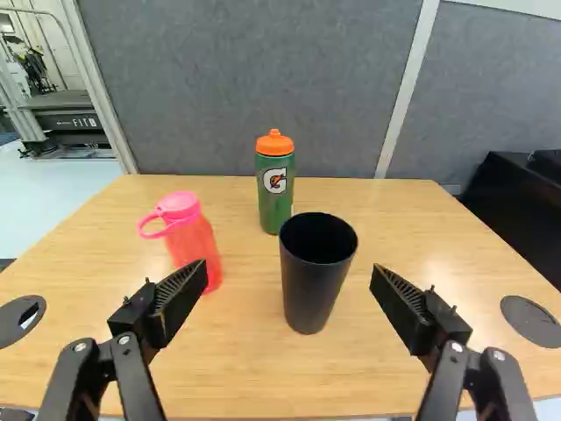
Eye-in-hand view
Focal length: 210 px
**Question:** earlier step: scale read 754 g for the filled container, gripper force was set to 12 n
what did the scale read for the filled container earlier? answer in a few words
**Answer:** 754 g

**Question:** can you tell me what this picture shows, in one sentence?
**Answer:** a gripper's two black fingers reach over a wooden table holding a pink bottle, a black cup and a green bottle with an orange lid, with grey panels behind.

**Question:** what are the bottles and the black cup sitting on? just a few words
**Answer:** a wooden tabletop

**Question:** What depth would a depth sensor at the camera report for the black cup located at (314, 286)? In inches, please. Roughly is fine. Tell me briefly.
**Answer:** Along the camera's viewing axis, the black cup located at (314, 286) is 9 inches out.

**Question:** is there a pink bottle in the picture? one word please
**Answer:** yes

